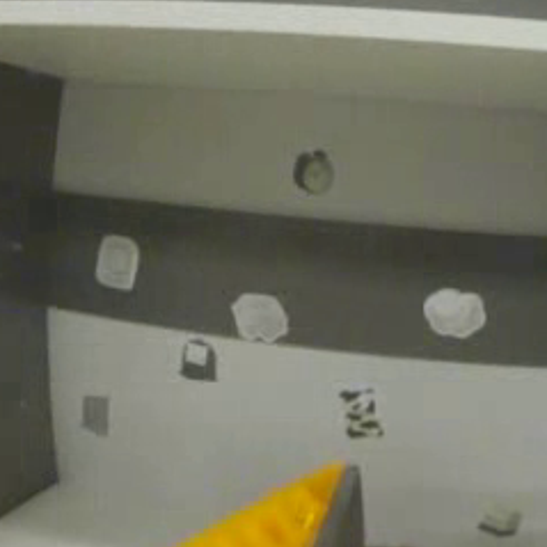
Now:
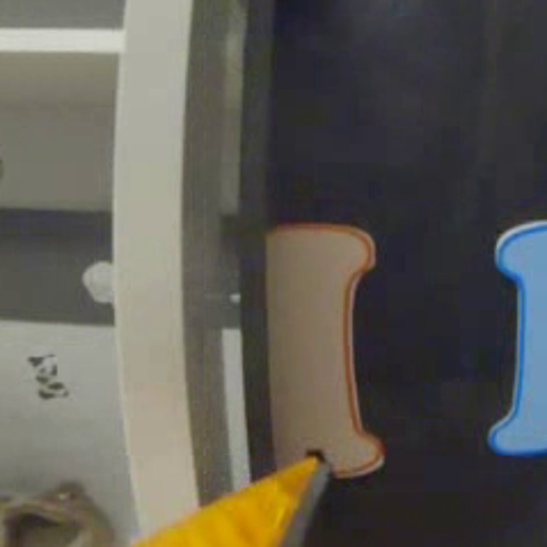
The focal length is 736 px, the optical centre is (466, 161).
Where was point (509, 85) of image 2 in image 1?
out of view
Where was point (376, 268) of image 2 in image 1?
out of view
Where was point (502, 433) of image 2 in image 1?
out of view
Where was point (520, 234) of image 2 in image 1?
out of view
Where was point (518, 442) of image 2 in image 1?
out of view
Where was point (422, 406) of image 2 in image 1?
out of view
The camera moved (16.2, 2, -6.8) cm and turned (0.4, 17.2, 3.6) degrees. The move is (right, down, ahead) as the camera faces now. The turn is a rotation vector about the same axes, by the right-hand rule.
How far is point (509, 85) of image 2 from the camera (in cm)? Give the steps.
In image 1: out of view, so can't triangulate
Depth by eye ≈ 75.1 cm
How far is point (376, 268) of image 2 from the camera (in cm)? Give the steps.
In image 1: out of view, so can't triangulate
Depth by eye ≈ 71.6 cm
